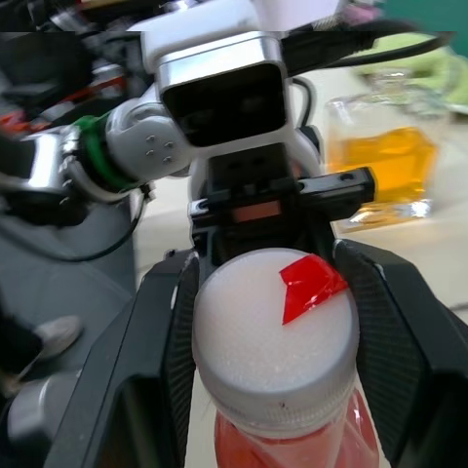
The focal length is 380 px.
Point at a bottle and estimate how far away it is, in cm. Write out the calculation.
Location: (280, 380)
Opposite edges: (201, 377), (355, 352)
Size in the image = √((355 - 201)² + (377 - 352)²) = 156 px
Actual size ≈ 3.3 cm
Depth = focal length · actual size / size in the image = 380 · 3.3 / 156 = 8.0 cm
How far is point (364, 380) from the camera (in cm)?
8.4
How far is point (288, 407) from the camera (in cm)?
7.5
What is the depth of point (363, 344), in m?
0.084
